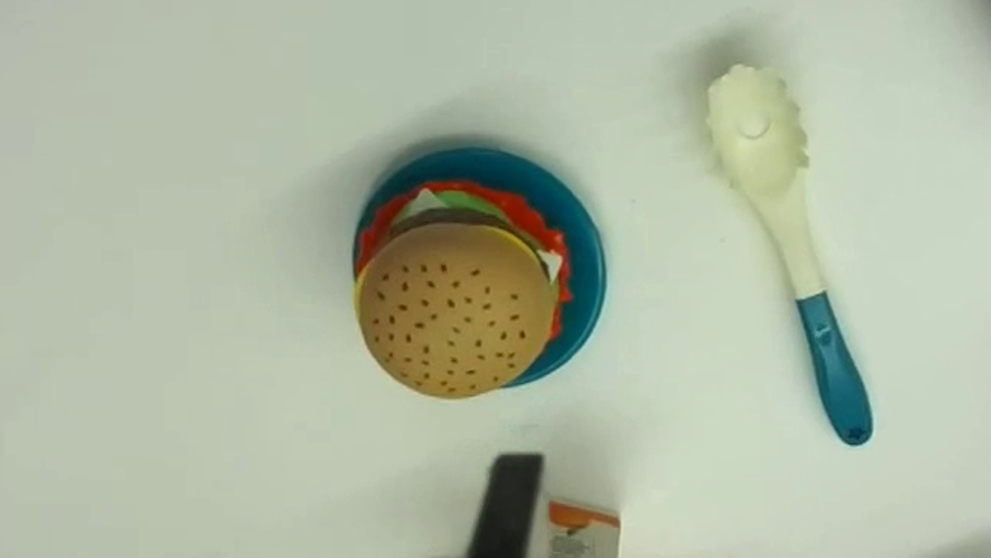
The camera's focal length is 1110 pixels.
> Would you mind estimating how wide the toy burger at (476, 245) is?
9.5 cm
